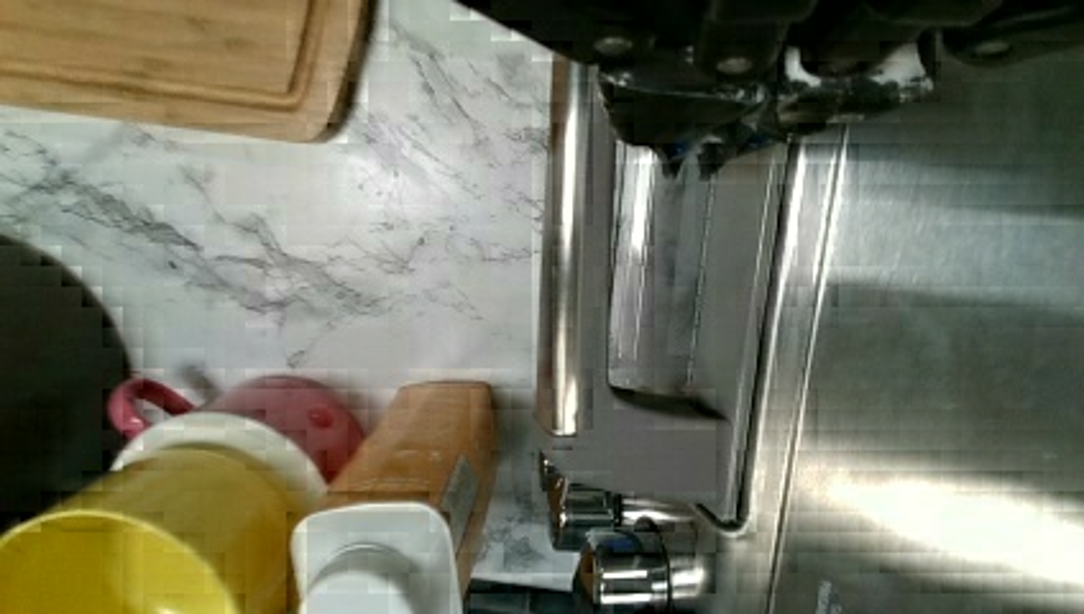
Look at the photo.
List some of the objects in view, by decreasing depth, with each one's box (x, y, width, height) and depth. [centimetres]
- black pan: [0, 238, 130, 294], 42.1 cm
- red mug: [107, 376, 256, 105], 40.6 cm
- wooden cutting board: [0, 0, 368, 141], 39.3 cm
- white bowl: [112, 412, 215, 102], 36.1 cm
- yellow cup: [0, 448, 297, 166], 29.3 cm
- orange bottle with white cap: [291, 381, 205, 233], 27.9 cm
- stainless steel oven: [539, 51, 545, 563], 21.8 cm

